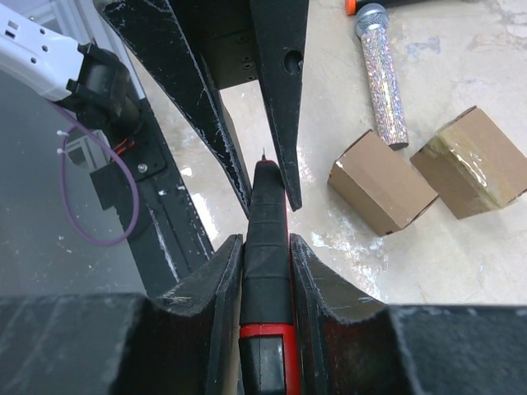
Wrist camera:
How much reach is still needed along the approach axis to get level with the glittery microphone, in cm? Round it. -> Roughly 36cm.
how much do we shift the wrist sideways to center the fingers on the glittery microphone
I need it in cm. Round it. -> Right by 17cm.
